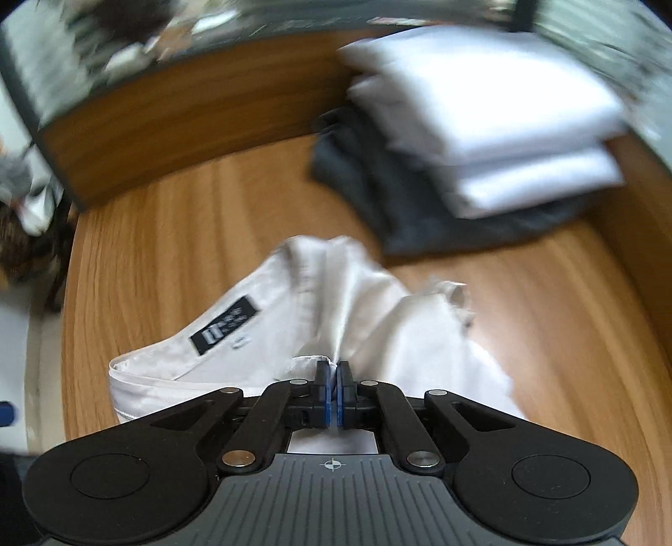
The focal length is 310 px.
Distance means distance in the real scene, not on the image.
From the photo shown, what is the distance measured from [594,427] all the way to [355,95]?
1.344 ft

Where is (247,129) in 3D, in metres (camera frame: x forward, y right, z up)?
(0.350, -0.118, 0.206)

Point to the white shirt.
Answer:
[378,336]

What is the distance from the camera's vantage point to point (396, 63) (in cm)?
22.0

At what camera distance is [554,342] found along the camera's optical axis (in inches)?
9.23

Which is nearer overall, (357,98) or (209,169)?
(357,98)

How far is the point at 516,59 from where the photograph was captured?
0.706 ft

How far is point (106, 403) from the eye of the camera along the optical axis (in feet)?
0.654

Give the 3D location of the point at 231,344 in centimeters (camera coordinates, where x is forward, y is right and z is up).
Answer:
(19.4, -7.0, -3.4)

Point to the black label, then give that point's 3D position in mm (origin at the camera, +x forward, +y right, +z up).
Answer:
[224,326], at (202, -78, -24)

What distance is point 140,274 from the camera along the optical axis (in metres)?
0.266

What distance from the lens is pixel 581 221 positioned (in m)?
0.307

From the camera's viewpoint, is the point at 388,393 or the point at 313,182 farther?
the point at 313,182

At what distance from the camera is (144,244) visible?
0.285m

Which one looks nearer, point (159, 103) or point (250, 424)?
point (250, 424)

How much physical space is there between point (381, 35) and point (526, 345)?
377mm

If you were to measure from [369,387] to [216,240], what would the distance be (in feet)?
0.787

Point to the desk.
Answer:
[168,235]

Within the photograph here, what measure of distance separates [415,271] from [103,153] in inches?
15.32

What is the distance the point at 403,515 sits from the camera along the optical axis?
42 mm
